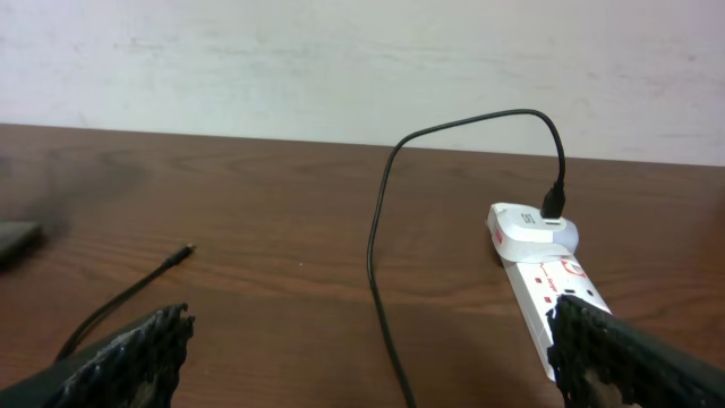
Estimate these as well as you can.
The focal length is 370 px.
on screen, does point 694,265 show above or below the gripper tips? Above.
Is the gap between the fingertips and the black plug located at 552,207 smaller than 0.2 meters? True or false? False.
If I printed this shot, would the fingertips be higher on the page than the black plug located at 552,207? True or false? False.
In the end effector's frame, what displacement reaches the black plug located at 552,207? 0.182 meters to the right, 0.078 meters down, 0.244 meters forward.
